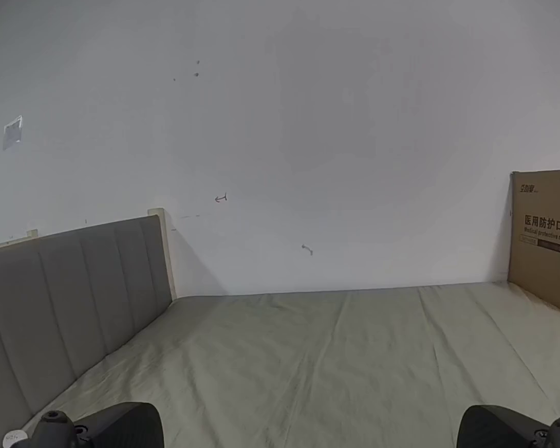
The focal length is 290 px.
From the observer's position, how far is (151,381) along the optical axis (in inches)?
21.54

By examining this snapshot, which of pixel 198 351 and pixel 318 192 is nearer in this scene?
pixel 198 351

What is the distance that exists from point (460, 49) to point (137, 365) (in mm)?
1644

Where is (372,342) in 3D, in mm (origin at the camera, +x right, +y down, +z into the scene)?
(231, 294, 664)

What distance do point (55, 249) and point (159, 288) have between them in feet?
1.713

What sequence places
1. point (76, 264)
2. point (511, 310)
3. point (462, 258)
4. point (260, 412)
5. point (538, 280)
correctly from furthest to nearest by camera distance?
point (462, 258)
point (538, 280)
point (511, 310)
point (76, 264)
point (260, 412)

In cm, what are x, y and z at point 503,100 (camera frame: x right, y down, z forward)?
(96.1, -60.0, 98.4)

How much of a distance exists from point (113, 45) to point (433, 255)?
5.873ft

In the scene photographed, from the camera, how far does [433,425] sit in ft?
1.128

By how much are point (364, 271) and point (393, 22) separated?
1087 mm

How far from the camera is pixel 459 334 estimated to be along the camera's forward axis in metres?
0.628

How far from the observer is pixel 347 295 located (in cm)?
104.2

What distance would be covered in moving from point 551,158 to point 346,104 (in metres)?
1.030

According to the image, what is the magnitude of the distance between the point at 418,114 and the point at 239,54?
76.9 centimetres

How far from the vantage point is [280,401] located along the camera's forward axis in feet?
1.540

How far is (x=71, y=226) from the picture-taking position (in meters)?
1.256

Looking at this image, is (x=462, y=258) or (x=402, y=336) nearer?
(x=402, y=336)

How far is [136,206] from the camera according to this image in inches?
47.74

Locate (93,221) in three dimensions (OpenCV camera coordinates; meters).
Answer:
(-0.896, -0.044, 1.241)

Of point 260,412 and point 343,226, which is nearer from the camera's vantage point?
point 260,412

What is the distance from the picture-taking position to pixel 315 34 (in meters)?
1.066

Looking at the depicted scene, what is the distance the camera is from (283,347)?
2.248 feet

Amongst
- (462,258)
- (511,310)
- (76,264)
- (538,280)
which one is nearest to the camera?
(76,264)
